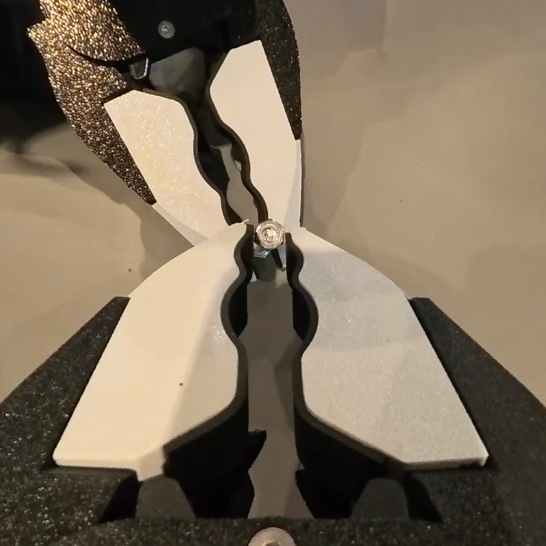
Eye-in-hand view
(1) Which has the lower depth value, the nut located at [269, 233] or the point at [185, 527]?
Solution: the point at [185, 527]
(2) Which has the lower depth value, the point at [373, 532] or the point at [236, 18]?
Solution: the point at [373, 532]
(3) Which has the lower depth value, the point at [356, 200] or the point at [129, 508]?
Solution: the point at [129, 508]
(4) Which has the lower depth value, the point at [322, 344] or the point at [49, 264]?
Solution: the point at [322, 344]
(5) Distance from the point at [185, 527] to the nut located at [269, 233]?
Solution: 10.0 cm
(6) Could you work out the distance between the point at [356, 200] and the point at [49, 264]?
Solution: 16.0 cm
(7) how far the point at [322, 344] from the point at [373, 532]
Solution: 3.6 cm
